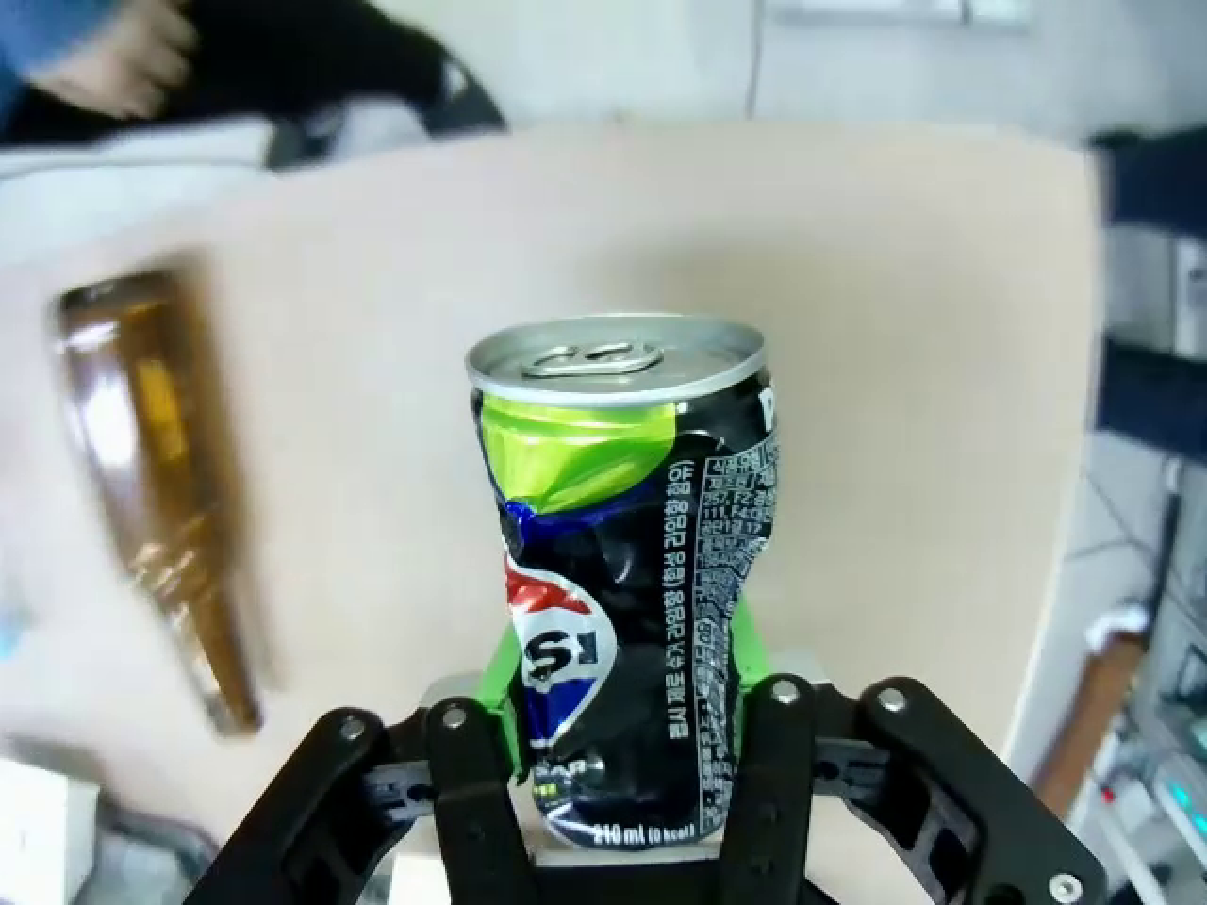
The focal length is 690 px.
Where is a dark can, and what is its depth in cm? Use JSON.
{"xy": [627, 425], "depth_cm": 10.0}
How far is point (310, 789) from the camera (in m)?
0.088
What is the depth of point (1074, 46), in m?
0.836
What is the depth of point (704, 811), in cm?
12.4
